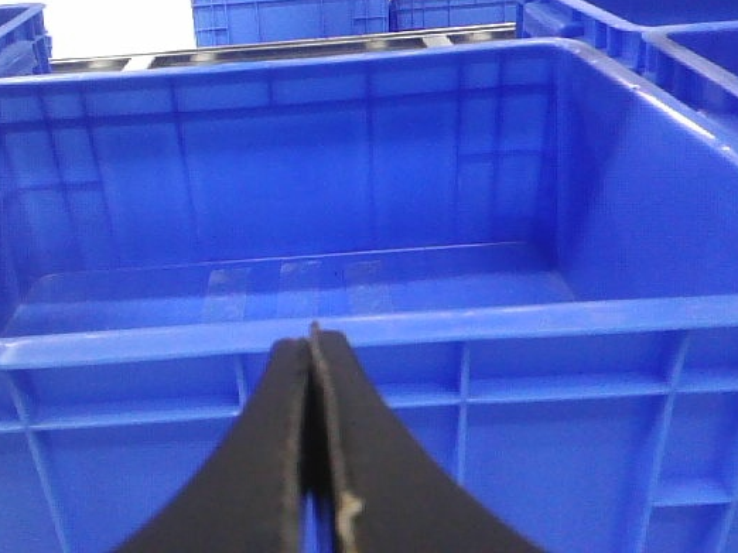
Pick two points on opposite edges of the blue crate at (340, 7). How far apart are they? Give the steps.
True size ~ 42.1 cm
Edges: (194, 20), (387, 4)
Size in pixels = sqrt((387 - 194)**2 + (20 - 4)**2) = 194 px
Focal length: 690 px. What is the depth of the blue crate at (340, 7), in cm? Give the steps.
Distance = focal length * true size / size in pixels = 690 * 42.1 / 194 = 149.7 cm
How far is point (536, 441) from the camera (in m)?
0.229
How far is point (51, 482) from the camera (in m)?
0.230
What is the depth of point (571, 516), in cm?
24.4
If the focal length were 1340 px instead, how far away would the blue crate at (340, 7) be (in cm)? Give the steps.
Distance = focal length * true size / size in pixels = 1340 * 42.1 / 194 = 290.8 cm
